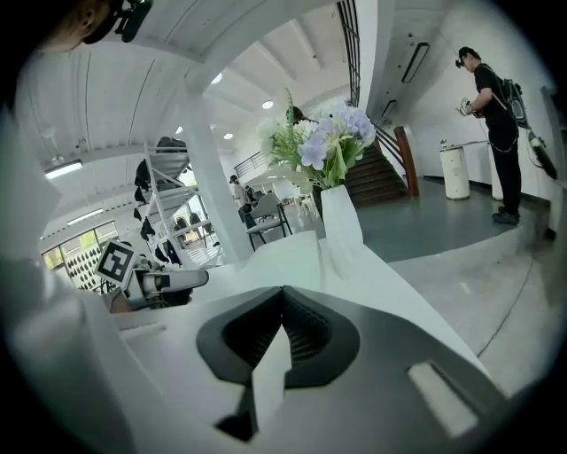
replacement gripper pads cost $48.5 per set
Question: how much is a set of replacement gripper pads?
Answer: a set costs $48.5.

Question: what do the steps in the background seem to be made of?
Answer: they look like they're made of brown wood.

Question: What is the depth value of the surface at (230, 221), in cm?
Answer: 139 cm from the camera.

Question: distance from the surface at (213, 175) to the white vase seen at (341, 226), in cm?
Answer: 144 cm

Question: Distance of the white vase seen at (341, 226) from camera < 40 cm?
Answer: Yes

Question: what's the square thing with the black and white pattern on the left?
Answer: it looks like a printed visual marker tag.

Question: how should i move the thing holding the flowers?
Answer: slowly, keeping it upright

